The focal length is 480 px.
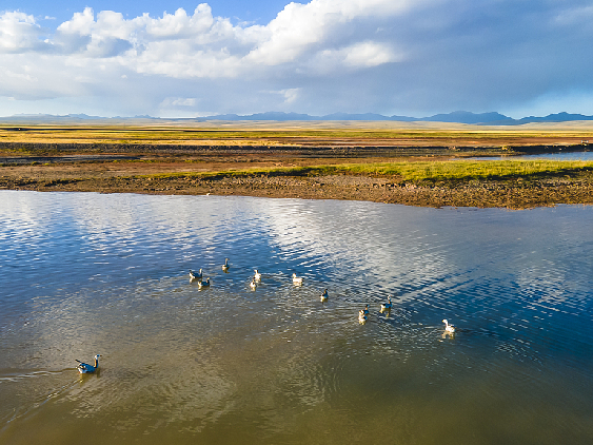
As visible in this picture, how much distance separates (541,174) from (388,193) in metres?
20.4

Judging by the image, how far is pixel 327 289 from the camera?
19589 millimetres

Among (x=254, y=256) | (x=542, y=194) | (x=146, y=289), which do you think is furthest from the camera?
(x=542, y=194)

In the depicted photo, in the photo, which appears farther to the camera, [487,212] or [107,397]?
[487,212]

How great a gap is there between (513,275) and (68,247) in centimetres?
2209

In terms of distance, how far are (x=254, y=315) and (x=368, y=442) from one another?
718 centimetres

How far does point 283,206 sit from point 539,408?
2838 cm

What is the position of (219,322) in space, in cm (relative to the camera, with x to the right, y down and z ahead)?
(-264, 340, 1641)

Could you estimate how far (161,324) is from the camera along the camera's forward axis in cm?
1604

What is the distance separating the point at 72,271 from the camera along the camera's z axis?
69.8 ft

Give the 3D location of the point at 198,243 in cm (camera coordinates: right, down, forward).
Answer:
(-550, 115, 2682)

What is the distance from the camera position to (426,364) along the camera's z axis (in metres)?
14.0

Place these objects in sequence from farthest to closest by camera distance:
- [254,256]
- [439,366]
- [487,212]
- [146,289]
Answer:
[487,212] → [254,256] → [146,289] → [439,366]

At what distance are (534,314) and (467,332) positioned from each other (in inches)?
129

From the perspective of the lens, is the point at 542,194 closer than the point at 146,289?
No

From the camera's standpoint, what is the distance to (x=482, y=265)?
76.7ft

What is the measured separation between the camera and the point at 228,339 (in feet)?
49.8

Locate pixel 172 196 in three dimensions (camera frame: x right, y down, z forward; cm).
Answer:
(-1126, -233, 4317)

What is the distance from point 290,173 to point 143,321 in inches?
1637

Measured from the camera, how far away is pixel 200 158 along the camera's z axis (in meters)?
74.4

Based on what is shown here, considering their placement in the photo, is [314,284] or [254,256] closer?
[314,284]

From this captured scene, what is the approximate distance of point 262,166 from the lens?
2541 inches

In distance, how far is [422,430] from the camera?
11.2m
